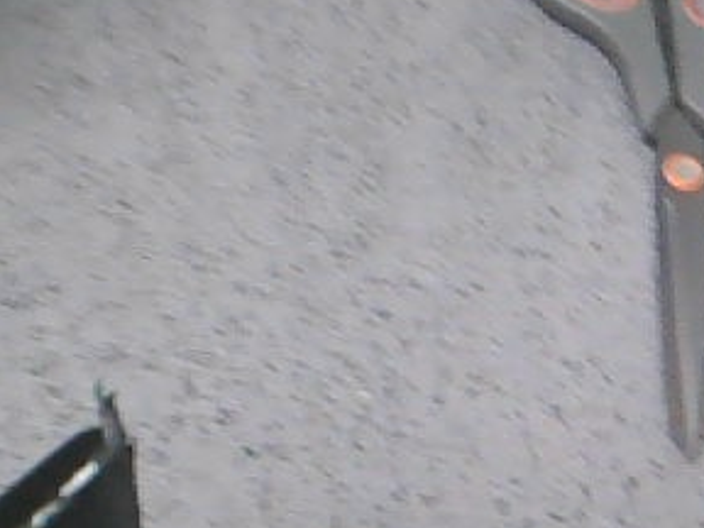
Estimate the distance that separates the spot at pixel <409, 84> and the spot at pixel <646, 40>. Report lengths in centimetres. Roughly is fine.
approx. 7 centimeters
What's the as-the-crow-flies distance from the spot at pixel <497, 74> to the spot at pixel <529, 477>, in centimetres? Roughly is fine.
approx. 12 centimeters
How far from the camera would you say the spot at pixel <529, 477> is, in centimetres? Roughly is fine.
approx. 29 centimeters
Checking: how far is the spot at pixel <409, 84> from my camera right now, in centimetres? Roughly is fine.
approx. 35 centimeters
